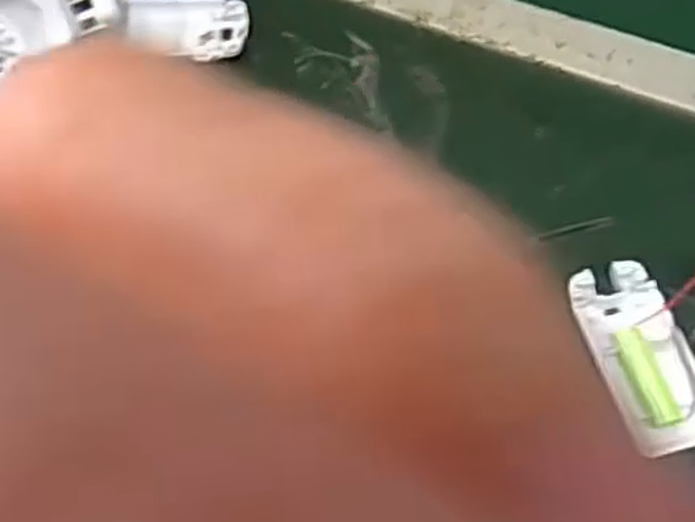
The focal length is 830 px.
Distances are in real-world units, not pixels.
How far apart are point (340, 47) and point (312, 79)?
0.029 meters

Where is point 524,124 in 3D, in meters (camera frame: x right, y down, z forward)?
(0.106, -0.085, 0.495)

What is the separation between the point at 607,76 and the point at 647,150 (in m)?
0.058

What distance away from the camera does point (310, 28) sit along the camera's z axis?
521 millimetres

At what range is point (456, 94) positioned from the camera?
0.505 metres

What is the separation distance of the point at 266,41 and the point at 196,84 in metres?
0.055

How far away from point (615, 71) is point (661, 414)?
20.9cm

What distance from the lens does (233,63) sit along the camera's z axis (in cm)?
50.6

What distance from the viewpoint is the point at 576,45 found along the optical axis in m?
0.507

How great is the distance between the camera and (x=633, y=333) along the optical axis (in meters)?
0.434

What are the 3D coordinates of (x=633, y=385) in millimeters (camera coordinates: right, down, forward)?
(142, 58, 430)

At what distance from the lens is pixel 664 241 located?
1.501 ft

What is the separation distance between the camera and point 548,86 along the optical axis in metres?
0.501

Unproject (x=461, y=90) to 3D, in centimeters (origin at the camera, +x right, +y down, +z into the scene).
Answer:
(7.0, -10.8, 50.5)

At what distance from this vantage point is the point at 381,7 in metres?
0.523

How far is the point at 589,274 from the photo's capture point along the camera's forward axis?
44.4 cm
